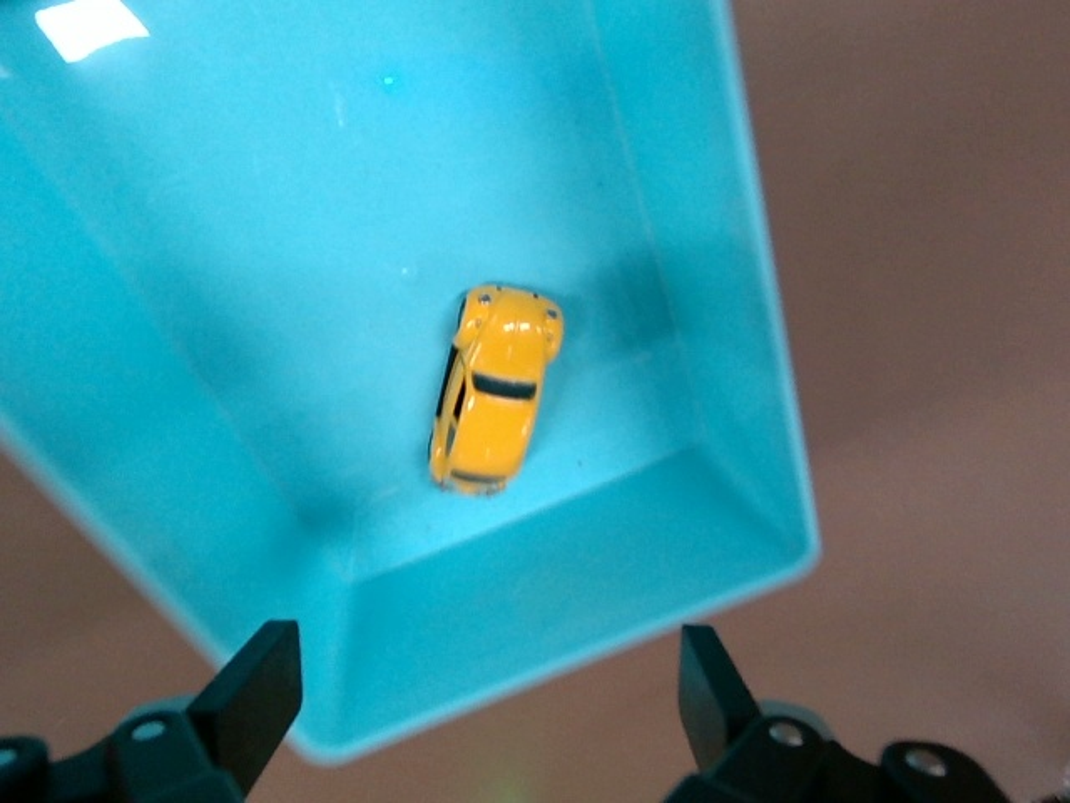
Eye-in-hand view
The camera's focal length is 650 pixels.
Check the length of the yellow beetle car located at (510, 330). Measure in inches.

About 4.2 in

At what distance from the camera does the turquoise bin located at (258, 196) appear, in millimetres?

About 275 mm

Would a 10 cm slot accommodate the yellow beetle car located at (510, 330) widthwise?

Yes

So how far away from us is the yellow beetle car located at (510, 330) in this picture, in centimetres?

About 29.7 cm

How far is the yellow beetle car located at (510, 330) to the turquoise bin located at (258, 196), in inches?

About 4.8 in

